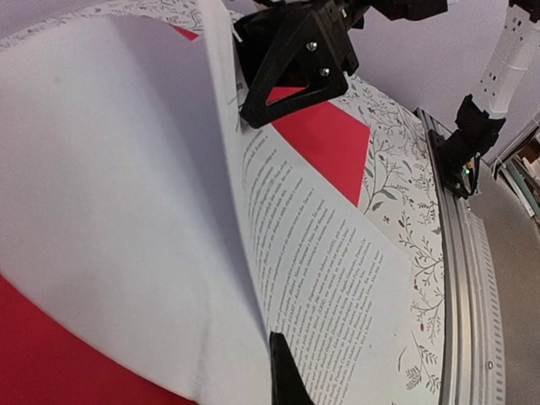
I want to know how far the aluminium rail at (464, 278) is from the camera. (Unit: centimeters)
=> 31.0 centimeters
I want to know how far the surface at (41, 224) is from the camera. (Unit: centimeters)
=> 15.3 centimeters
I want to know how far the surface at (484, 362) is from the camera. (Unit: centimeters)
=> 23.5 centimeters
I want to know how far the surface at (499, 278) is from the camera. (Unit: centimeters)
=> 34.4 centimeters
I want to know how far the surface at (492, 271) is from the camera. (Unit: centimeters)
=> 34.7 centimeters
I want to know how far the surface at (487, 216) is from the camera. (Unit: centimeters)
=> 45.1 centimeters
